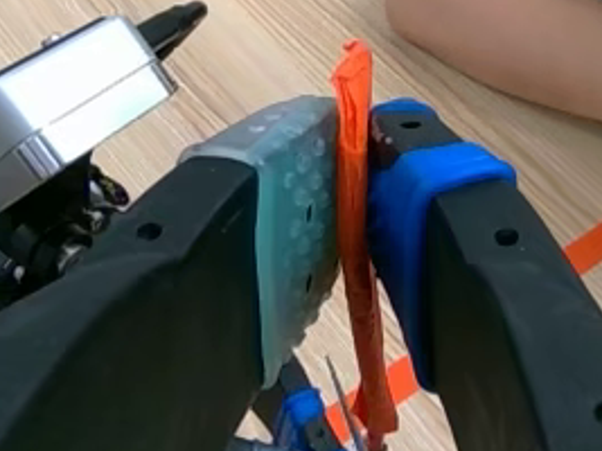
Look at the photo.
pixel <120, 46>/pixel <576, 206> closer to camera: Pixel <120, 46>
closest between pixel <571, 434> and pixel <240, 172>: Pixel <571, 434>
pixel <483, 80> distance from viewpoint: 23.5 inches
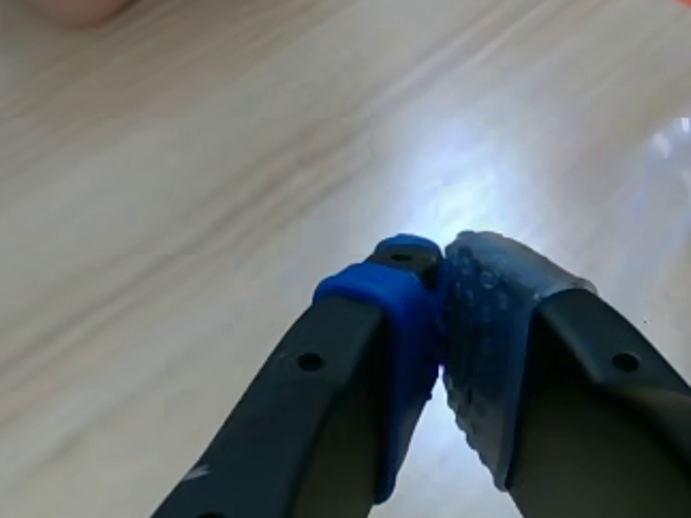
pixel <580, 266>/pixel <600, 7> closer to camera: Pixel <580, 266>
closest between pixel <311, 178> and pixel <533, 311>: Pixel <533, 311>
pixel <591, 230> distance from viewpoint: 12.8 inches
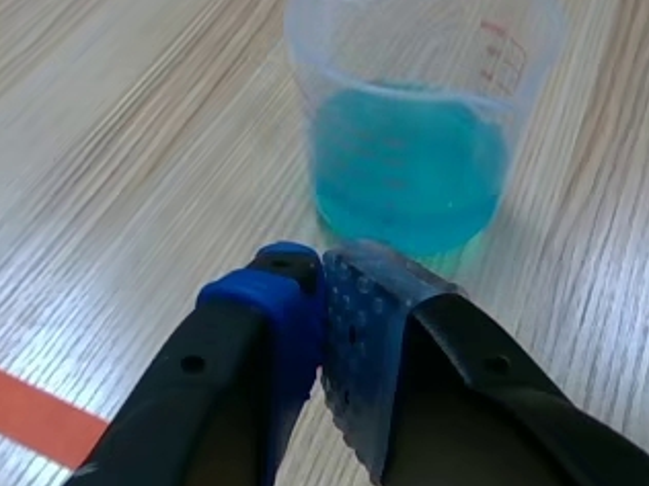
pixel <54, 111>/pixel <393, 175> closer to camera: Pixel <393, 175>
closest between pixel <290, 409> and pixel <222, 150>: Pixel <290, 409>
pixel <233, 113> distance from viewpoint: 14.9 inches
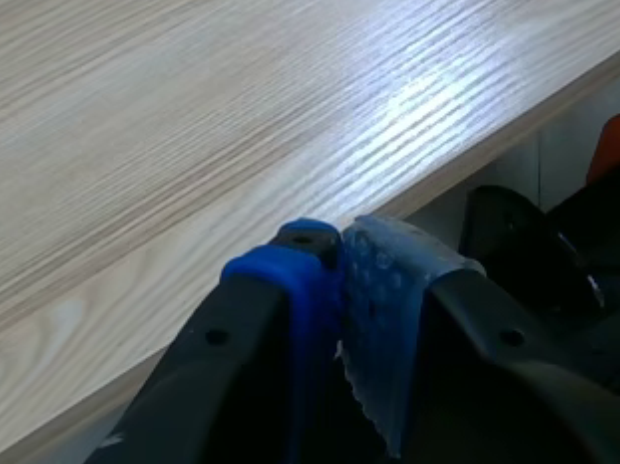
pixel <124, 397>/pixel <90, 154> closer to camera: Pixel <124, 397>
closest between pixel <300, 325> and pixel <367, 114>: Pixel <300, 325>
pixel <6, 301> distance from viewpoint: 10.2 inches
